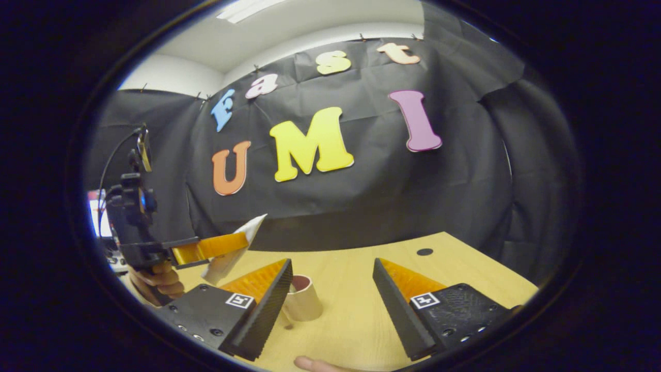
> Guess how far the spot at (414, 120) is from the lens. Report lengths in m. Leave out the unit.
0.518
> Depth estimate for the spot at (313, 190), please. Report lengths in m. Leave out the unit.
0.639
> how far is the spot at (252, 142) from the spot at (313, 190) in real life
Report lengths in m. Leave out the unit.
0.463
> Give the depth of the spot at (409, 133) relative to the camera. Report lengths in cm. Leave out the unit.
53.0
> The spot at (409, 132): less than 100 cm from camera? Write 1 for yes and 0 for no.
1
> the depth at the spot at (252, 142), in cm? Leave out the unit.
76.5
